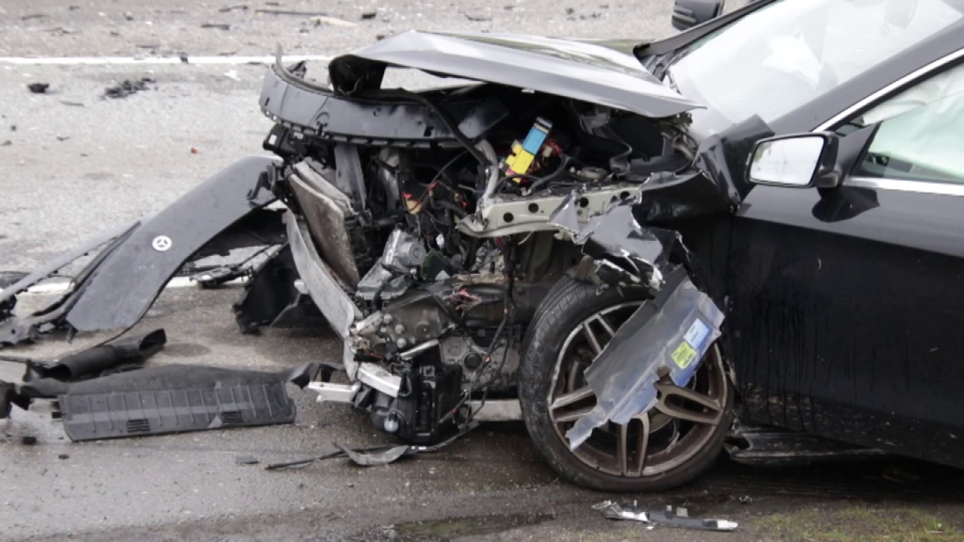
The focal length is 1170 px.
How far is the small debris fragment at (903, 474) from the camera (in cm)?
418.0
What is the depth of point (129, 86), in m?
8.88
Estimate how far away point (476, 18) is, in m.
11.21
